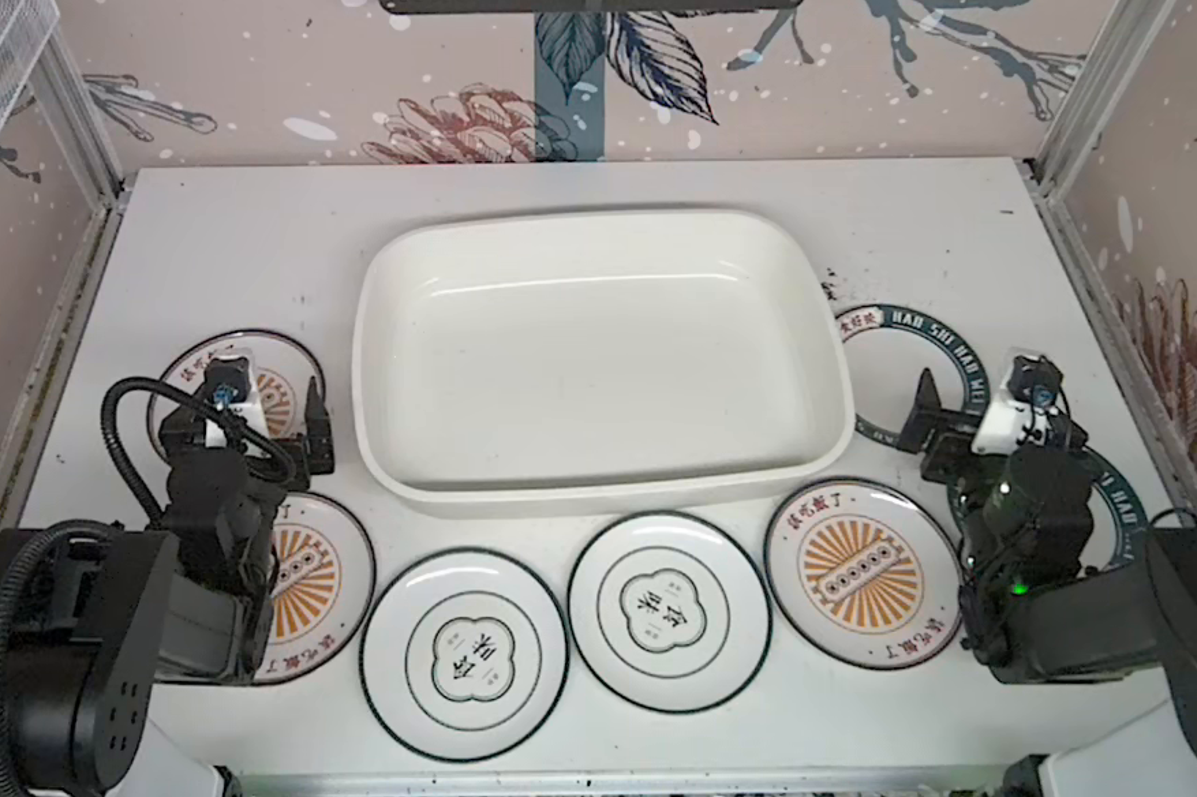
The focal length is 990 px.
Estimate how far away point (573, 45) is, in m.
1.148
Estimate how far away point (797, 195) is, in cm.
120.5
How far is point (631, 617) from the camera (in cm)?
87.9
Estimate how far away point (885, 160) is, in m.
1.259
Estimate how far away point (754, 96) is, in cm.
120.8
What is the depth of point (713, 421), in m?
1.001
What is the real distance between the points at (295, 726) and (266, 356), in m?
0.376
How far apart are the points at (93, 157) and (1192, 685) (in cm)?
117.8
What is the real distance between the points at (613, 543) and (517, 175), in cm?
51.8
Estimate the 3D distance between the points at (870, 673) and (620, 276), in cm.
46.0
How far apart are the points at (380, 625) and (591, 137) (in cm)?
63.6
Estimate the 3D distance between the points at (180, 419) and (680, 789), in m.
0.517
